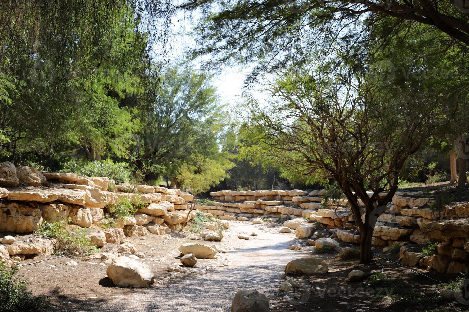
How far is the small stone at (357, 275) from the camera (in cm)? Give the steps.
Opposite edges: (347, 276), (365, 276)
True size ≈ 32.6 cm
Size in the image = 365 - 347 = 18 px
Focal length ≈ 350 px
Distance from the camera = focal length · true size / size in the image = 350 · 32.6 / 18 = 633.9 cm
